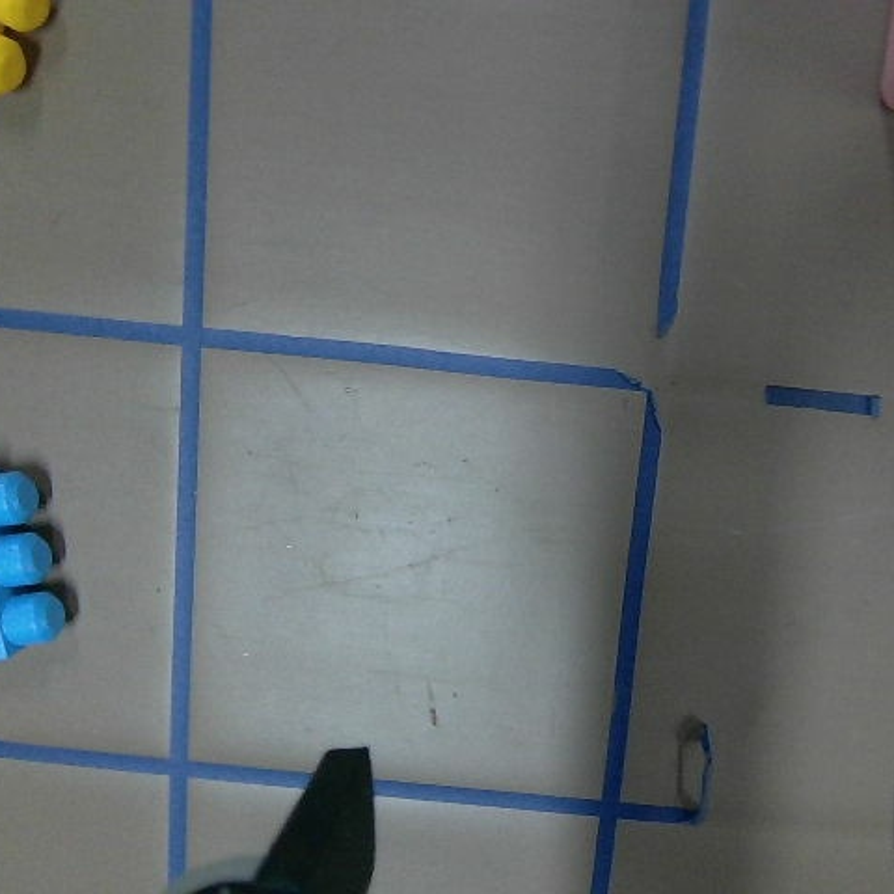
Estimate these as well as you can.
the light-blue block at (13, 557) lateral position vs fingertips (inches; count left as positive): 11.6
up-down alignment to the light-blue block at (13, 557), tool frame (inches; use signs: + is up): -1.1
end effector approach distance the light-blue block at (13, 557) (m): 0.268
